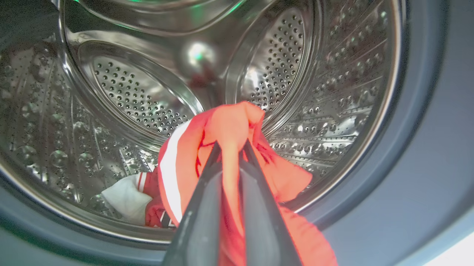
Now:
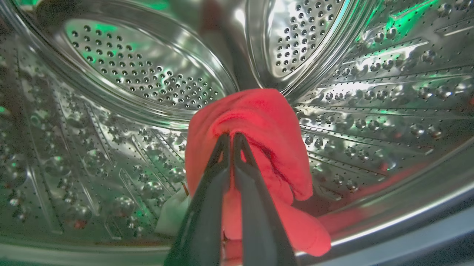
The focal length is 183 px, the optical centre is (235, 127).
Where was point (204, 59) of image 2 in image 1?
[191, 103]
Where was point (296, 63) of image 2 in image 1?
hidden
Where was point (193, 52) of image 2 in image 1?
[183, 96]
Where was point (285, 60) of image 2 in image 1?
hidden
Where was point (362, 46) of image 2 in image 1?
[304, 113]
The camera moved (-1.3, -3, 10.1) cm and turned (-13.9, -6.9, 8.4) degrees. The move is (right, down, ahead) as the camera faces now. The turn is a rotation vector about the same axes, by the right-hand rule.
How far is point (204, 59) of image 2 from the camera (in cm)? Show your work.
In image 1: (191, 103)
Lens distortion: small
Corrected for the turn = (191, 103) rotated by (13.9, 6.9, -8.4) degrees = (205, 62)
Shift in y = 62 - 59 = 3 px, too small to triangulate
Depth by eye ~ 35.1 cm
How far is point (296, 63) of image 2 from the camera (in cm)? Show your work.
In image 1: hidden, so can't triangulate
Depth by eye ~ 36.4 cm
